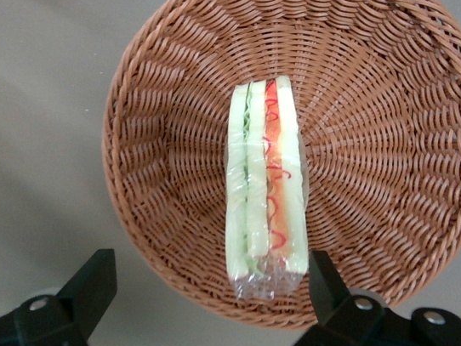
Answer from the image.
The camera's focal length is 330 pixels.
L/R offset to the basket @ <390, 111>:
Right by 14.0 cm
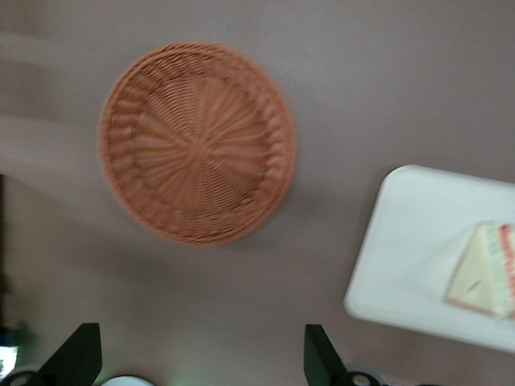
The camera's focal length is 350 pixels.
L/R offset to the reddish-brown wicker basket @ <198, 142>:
Left by 3.8 cm
